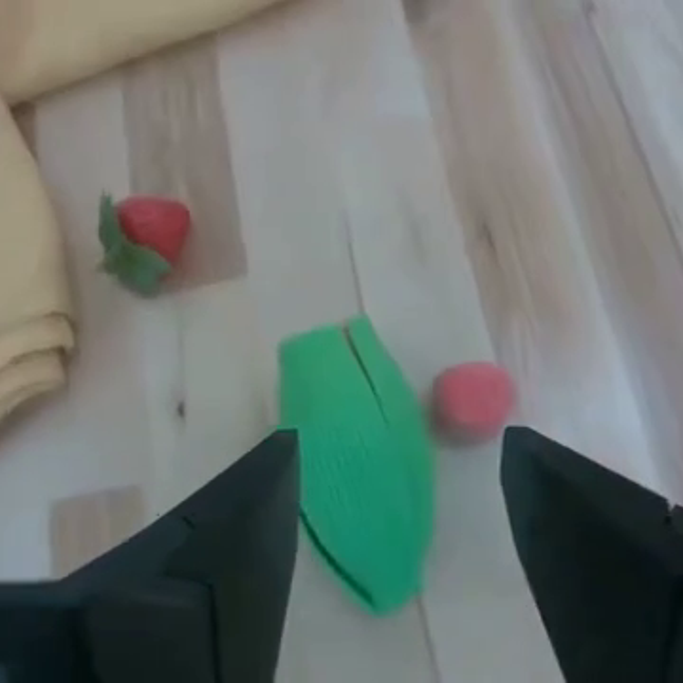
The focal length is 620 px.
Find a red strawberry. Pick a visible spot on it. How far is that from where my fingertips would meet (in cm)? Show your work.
Where the fingertips would meet: pixel (404, 450), depth: about 10.9 cm
Red strawberry: pixel (154, 217), depth: about 23.6 cm
Ahead = object depth - fingertip depth = 23.6 - 10.9 = 12.7 cm
Right of the fingertips: about -8.3 cm
Down from the fingertips: about -6.8 cm
Straight-line distance = sqrt(ahead^2 + right^2 + down^2) = sqrt(12.7^2 + (-8.3)^2 + (-6.8)^2) = 16.6 cm
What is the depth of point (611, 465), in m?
0.213
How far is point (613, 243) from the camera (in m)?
0.236
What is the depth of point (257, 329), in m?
0.245
